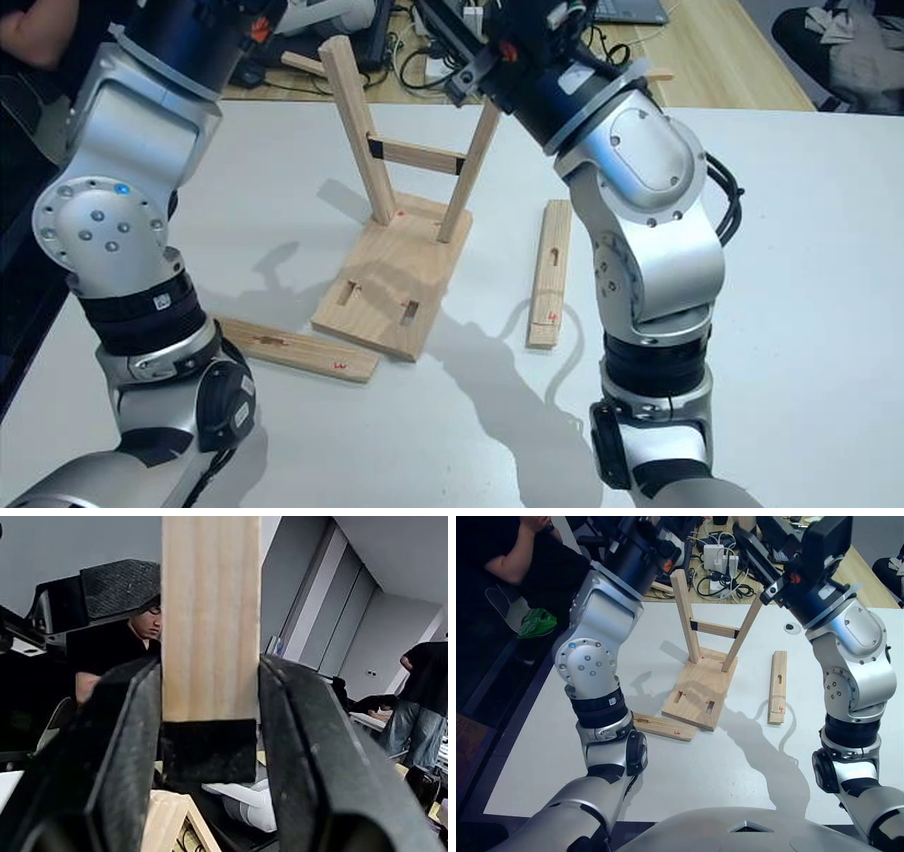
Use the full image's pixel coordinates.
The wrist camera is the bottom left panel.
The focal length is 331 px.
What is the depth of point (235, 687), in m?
0.097
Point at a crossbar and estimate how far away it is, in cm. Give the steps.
Pixel: (211, 524)
Edges: (162, 572), (260, 572)
Size in the image = 260 - 162 = 98 px
Actual size ≈ 2.8 cm
Distance from the camera = focal length · actual size / size in the image = 331 · 2.8 / 98 = 9.5 cm
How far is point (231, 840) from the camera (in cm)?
59.5
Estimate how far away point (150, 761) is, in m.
0.083
